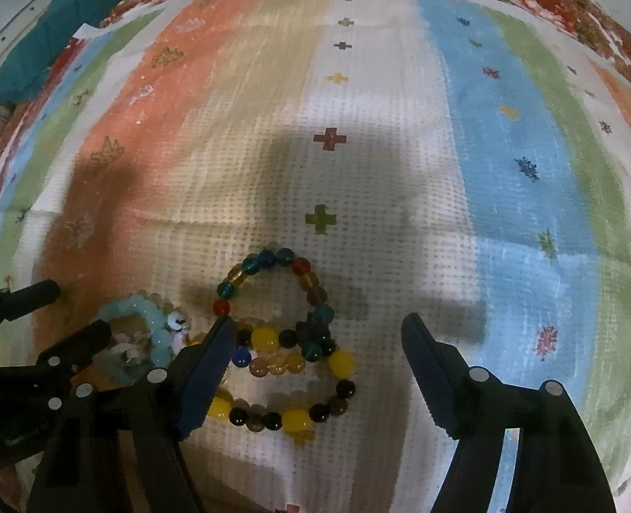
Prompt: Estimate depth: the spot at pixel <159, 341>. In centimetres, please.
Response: 13.6 cm.

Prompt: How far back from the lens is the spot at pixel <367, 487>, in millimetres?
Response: 106 mm.

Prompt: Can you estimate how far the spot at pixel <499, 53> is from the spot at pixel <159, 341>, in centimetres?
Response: 39.4 cm.

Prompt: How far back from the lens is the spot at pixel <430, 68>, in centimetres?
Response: 18.0 cm.

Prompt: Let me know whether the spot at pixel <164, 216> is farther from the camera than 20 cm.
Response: Nope.

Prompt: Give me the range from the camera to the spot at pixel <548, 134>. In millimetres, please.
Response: 157 mm.

